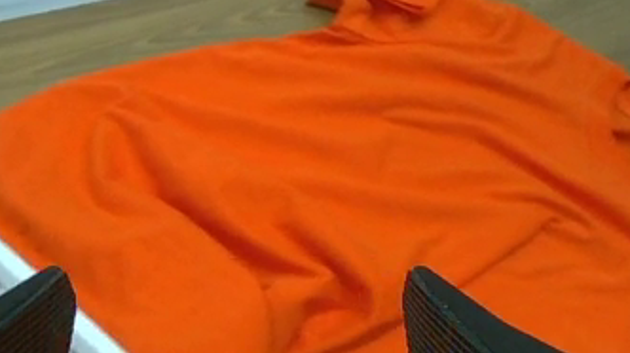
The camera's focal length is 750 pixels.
Operator: Is the claw left of the cloth at (236,200)? Reply YES or NO.
Robot: NO
Operator: If the gripper moves 0.1 m forward, will its fingertips overshoot the cloth at (236,200)? Reply YES or NO.
Robot: NO
